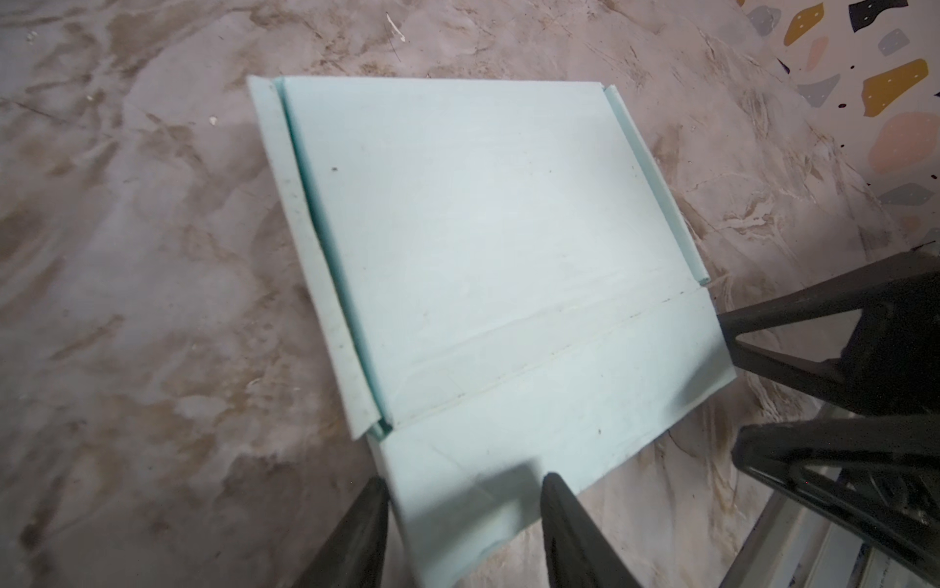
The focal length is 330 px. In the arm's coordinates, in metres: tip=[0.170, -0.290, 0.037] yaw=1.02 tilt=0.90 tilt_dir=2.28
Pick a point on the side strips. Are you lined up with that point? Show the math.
Side strips: pixel (315, 255)
Where the gripper would land if lowered vertically: (461, 500)
Gap right in the image ≈ -0.046 m
Gap up in the image ≈ 0.058 m
Image right, in the arm's axes = (cos(yaw), sin(yaw)) = (cos(1.02), sin(1.02)) = (0.523, 0.852)
Image up, in the arm's axes = (-sin(yaw), cos(yaw)) = (-0.852, 0.523)
Move = gap right * image right + gap up * image up = -0.046 * (0.523, 0.852) + 0.058 * (-0.852, 0.523) = (-0.073, -0.009) m
New position = tip + move = (0.170, -0.290) + (-0.073, -0.009) = (0.097, -0.299) m
Length of the move = sqrt((-0.073)^2 + (-0.009)^2) = 0.074 m
Lined up (within 0.02 m)? 0.074 >= 0.02, so no
